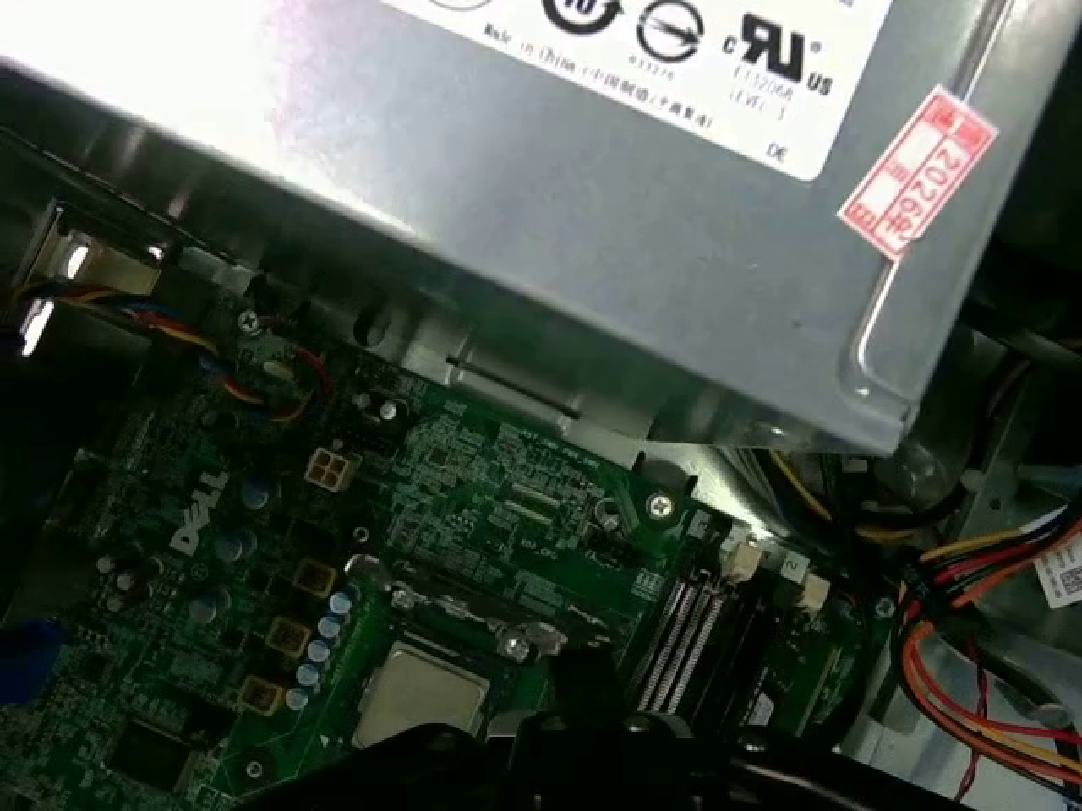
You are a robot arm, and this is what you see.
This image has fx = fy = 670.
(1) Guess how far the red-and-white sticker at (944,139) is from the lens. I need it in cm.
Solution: 5.9 centimeters.
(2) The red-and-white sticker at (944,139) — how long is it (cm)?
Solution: 1.5 centimeters.
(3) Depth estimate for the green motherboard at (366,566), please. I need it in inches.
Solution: 7.8 inches.
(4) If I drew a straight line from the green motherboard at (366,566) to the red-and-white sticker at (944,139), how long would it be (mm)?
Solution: 178 millimeters.
